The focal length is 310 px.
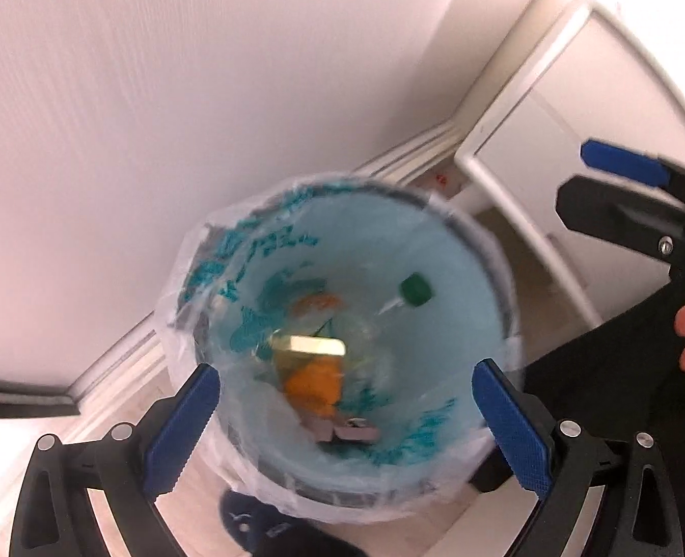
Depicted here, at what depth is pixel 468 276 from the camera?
0.864ft

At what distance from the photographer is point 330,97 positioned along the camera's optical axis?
0.859ft

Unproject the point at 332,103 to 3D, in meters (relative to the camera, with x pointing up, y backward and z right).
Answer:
(0.172, -0.273, -0.010)

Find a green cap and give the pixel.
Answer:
[416, 289]

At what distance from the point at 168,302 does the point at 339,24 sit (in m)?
0.241

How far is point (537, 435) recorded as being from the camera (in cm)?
6.0

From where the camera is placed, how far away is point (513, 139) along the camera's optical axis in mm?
274

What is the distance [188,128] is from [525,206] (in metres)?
0.348

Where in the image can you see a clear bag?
(180, 283)

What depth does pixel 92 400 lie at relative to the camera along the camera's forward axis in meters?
0.287

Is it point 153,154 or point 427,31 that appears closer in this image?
point 153,154

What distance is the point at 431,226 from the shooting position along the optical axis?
0.861 feet

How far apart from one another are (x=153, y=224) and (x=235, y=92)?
12.6 centimetres

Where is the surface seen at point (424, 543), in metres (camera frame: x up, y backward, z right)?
(-0.554, -0.460, 0.170)

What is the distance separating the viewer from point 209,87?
16.0 centimetres

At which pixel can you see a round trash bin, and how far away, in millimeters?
(495, 272), 240 millimeters

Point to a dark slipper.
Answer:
[251, 517]

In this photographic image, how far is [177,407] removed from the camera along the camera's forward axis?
0.073 meters

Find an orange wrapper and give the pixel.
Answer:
(314,387)

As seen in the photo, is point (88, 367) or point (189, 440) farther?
point (88, 367)

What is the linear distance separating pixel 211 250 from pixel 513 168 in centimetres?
31.6
